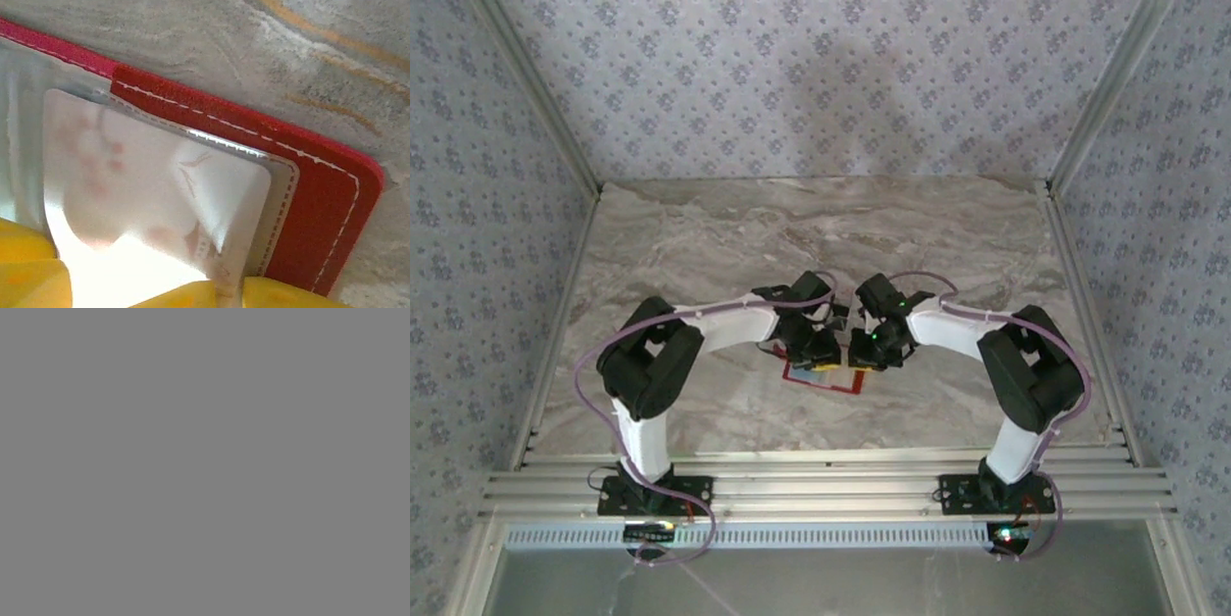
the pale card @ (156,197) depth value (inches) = 3.6
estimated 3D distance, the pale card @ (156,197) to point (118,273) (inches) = 1.1
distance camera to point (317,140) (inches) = 2.9
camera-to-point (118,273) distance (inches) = 4.1
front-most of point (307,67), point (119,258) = point (307,67)
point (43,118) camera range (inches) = 3.9
